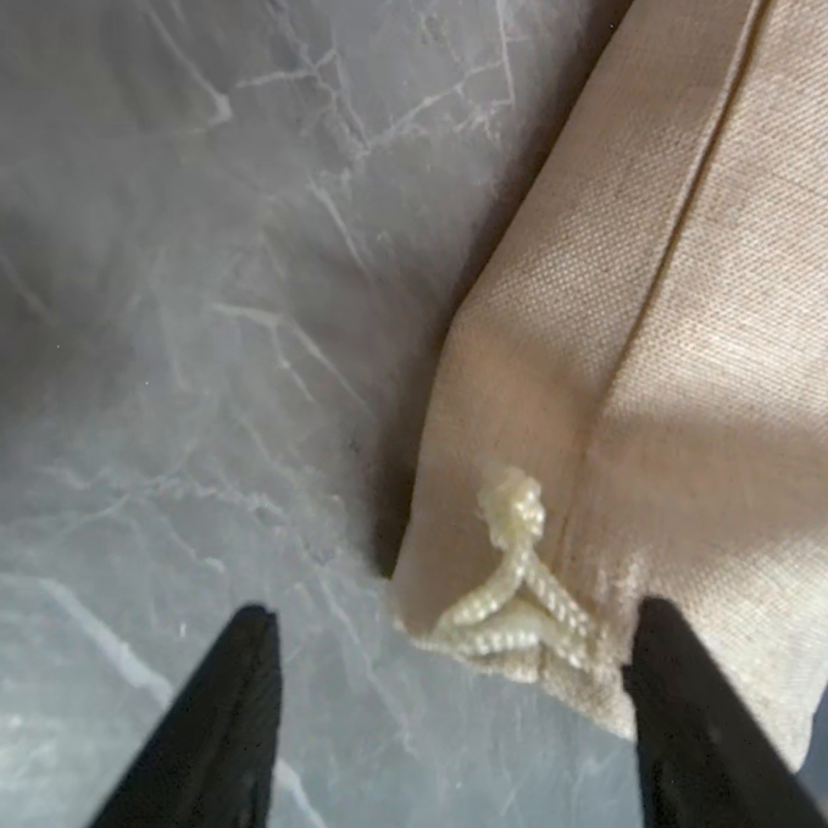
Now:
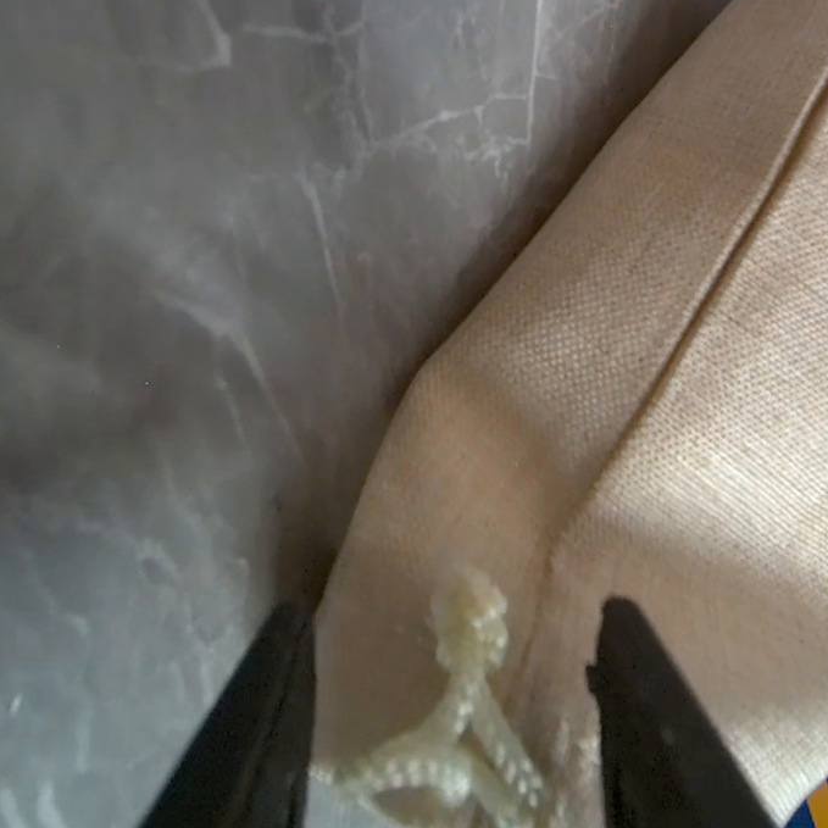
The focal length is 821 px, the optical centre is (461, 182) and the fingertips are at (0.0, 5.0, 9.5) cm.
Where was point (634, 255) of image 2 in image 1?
[617, 181]
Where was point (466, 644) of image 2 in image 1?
[513, 524]
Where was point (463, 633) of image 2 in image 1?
[509, 517]
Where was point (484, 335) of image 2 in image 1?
[502, 277]
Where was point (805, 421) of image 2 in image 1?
[792, 290]
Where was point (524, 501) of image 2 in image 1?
[557, 407]
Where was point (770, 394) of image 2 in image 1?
[755, 275]
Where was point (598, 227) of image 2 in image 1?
[583, 163]
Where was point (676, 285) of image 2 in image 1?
[657, 200]
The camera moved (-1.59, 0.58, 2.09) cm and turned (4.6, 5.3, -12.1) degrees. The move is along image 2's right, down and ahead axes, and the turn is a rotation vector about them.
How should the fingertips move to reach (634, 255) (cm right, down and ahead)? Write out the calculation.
Match in image 1: (617, 181)
Lens distortion: small
With the camera's turn undone = (617, 181) rotated by (-4.6, -5.3, 12.1) degrees = (530, 271)
Disparity in x = 530 - 634 = -104 px
Pixels from centre = 530 - 461 = 69 px
Depth = (focal length · move right - pixels from centre · move ahead) / disparity = (821 · (-1.59) - 69 · 2.09) / (-104) = (-1305.39 - 144.21) / (-104) = -1449.6 / (-104) = 13.9 cm
Right of the camera = (x - centre x) · depth / focal length = (634 - 461) · 13.9 / 821 = 2.9 cm
Down from the camera = (y - centre y) · depth / focal length = (255 - 182) · 13.9 / 821 = 1.2 cm
Offset = (right, down, depth) - fingertips = (2.9, 1.2, 13.9) - (0.0, 5.0, 9.5) = (2.9, -3.8, 4.4) cm
Would the fingertips close on that exact spot? no
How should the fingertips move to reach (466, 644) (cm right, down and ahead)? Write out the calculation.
Match in image 1: (513, 524)
Lens distortion: small
With the camera's turn undone = (513, 524) rotated by (-4.6, -5.3, 12.1) degrees = (355, 600)
Disparity in x = 355 - 466 = -111 px
Pixels from centre = 355 - 461 = -106 px
Depth = (focal length · move right - pixels from centre · move ahead) / disparity = (821 · (-1.59) - (-106) · 2.09) / (-111) = (-1305.39 - (-221.54)) / (-111) = -1083.85 / (-111) = 9.8 cm
Right of the camera ≈ 0.1 cm
Down from the camera ≈ 5.2 cm
Offset = (right, down, depth) - fingertips = (0.1, 5.2, 9.8) - (0.0, 5.0, 9.5) = (0.1, 0.2, 0.3) cm
Would the fingertips close on that exact spot? yes
